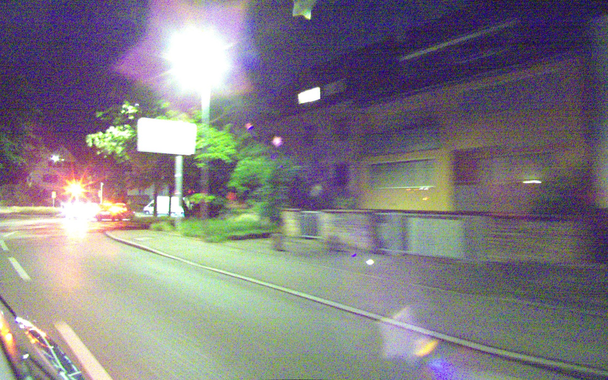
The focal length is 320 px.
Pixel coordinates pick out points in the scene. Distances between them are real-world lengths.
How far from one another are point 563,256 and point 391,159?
9.42 meters

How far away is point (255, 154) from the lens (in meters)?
15.0

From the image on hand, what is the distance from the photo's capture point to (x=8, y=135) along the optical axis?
24.6 metres

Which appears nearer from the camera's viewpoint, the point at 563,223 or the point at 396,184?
the point at 563,223

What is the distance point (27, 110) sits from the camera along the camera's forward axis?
25.6 meters

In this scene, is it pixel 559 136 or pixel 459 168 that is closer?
pixel 559 136

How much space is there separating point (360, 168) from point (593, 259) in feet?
36.0

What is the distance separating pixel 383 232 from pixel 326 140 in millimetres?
11074

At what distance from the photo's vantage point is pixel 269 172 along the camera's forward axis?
13576 millimetres

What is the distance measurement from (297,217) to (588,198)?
27.4 feet

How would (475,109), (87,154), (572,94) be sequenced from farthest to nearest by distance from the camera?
(87,154), (475,109), (572,94)

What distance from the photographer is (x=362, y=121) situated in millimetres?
17058

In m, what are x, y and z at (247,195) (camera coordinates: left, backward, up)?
(2.37, -14.54, -0.28)

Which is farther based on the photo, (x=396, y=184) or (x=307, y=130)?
(x=307, y=130)

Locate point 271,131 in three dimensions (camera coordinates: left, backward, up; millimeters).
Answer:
(2100, -23644, 4157)

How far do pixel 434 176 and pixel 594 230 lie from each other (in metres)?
8.00

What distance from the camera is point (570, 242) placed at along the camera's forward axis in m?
6.67

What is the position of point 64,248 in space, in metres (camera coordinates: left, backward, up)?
(6.93, -9.30, -1.71)

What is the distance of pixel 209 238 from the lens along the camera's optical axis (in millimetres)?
10648

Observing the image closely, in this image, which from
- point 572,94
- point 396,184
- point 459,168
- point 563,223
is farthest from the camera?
point 396,184

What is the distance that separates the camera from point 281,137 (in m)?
22.9

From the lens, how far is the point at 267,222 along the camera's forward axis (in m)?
13.3

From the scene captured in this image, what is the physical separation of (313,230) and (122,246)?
6.41 meters
